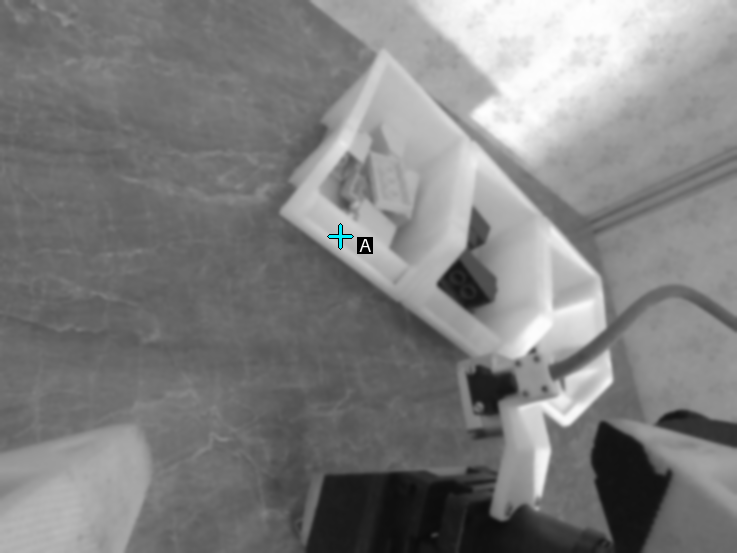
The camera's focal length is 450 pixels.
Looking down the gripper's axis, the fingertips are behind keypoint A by 9.6 inches.
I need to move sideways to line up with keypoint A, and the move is 0.8 inches to the left.
